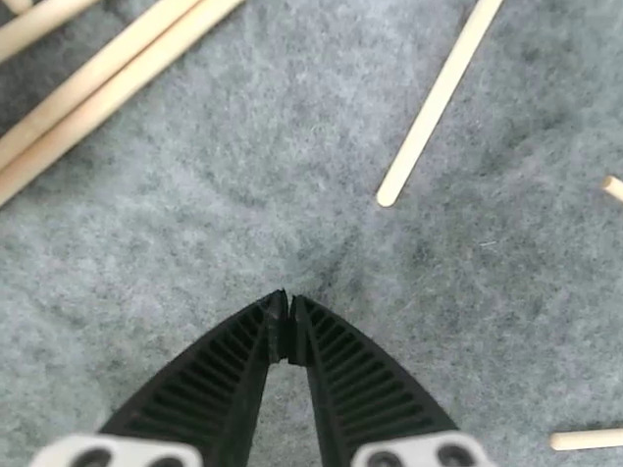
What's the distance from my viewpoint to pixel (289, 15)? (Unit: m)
0.116 meters
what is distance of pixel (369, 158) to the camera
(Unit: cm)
12.7 centimeters
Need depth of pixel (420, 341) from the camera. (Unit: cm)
14.1 centimeters
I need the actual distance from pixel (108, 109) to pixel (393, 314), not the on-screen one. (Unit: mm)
99 millimeters
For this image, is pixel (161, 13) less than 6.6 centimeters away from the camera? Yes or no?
no
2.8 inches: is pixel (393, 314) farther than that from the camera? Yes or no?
yes
